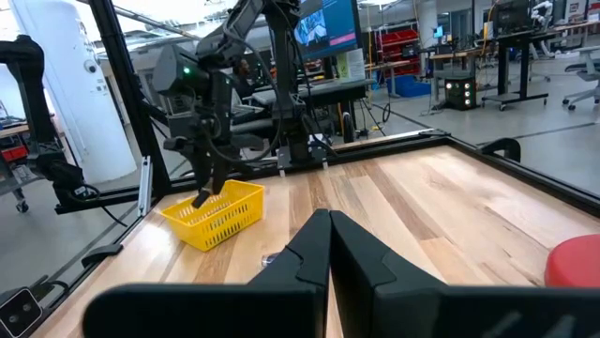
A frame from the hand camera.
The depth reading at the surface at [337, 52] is 111.5cm.
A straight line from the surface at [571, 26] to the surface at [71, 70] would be 605.5cm long.
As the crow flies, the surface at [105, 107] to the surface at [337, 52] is 334.3cm.
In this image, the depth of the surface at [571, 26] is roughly 390.0cm.
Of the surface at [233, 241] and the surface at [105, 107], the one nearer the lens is the surface at [233, 241].
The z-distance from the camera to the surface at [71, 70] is 323.7cm.
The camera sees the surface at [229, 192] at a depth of 60.3cm.
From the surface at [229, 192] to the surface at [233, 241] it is 13.7cm.
